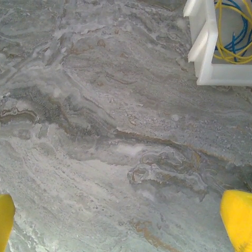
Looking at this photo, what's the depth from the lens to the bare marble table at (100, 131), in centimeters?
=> The bare marble table at (100, 131) sits about 29 cm away.
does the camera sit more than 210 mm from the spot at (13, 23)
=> yes
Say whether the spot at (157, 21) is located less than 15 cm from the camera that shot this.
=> no
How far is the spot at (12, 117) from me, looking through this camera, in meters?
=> Estimated at 0.28 m.
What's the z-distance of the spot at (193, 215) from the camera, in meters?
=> Close to 0.27 m.
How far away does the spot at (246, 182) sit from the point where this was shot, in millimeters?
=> The camera is 283 mm from the spot at (246, 182).
